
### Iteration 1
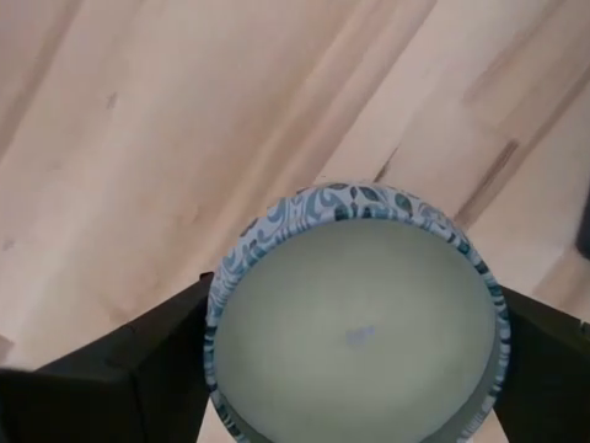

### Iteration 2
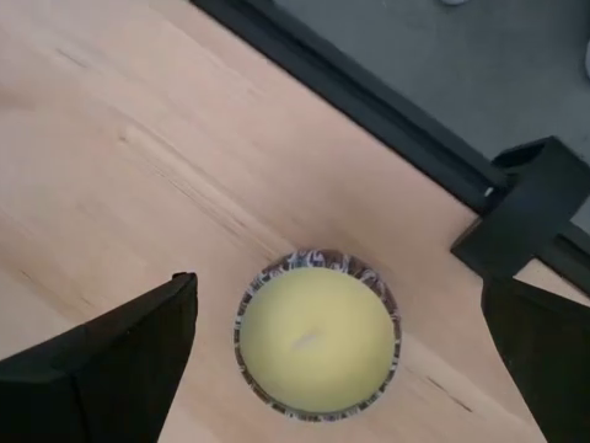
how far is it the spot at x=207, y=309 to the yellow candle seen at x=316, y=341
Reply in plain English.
Approximately 6.0 centimeters.
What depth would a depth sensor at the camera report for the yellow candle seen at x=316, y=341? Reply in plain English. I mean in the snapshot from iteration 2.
That's 14.7 centimeters.
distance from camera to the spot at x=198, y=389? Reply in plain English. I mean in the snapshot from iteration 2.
I'd say 18.5 centimeters.
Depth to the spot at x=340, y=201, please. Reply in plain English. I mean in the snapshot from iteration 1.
7.4 centimeters or so.
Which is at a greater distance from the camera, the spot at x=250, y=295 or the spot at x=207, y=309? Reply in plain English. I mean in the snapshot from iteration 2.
It's the spot at x=207, y=309.
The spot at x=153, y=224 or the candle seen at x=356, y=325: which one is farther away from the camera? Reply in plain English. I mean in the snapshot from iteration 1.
The spot at x=153, y=224, I'd say.
